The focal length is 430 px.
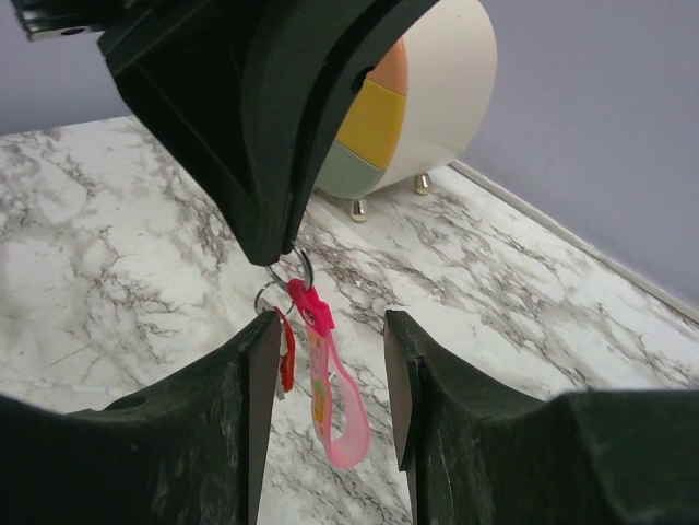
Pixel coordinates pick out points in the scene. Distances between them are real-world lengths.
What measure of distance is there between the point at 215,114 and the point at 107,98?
65.5cm

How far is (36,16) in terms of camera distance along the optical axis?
10.6 cm

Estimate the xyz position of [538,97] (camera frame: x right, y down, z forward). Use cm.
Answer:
(26.0, -23.1, 59.2)

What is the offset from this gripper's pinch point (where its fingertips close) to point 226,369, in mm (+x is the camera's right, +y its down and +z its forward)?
(-20, 4, -58)

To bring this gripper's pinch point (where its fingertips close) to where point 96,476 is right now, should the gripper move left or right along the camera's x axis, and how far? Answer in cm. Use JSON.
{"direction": "left", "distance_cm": 1.9}

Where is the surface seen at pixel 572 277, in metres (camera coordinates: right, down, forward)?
(0.276, 0.016, 0.534)

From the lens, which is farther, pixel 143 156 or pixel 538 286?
pixel 143 156

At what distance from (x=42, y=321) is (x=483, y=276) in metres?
0.446

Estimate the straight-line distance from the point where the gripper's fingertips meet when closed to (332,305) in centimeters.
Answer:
28.6

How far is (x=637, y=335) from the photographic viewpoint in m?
0.475

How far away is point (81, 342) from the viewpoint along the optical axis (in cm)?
35.8

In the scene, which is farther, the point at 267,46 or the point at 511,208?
the point at 511,208

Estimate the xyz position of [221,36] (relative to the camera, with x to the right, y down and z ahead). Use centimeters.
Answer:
(-3.3, -5.7, 10.7)

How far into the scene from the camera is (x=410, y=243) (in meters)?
0.530

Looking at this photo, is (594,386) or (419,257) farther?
(419,257)

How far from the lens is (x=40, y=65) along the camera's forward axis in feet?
1.886

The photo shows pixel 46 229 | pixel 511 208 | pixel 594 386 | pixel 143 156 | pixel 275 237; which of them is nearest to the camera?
pixel 275 237

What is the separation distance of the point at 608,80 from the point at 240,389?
1.985 ft

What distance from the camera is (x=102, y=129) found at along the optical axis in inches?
24.02

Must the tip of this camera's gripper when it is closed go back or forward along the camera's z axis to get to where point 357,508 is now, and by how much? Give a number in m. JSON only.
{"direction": "forward", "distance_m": 0.150}

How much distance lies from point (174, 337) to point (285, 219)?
0.903ft

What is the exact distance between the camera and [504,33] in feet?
1.950

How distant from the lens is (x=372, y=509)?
30.1 centimetres

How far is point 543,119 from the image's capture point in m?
0.598

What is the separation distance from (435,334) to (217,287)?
0.221 m

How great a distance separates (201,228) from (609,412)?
1.627 ft

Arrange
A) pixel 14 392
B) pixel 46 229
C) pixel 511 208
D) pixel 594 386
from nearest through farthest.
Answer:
pixel 14 392 < pixel 594 386 < pixel 46 229 < pixel 511 208
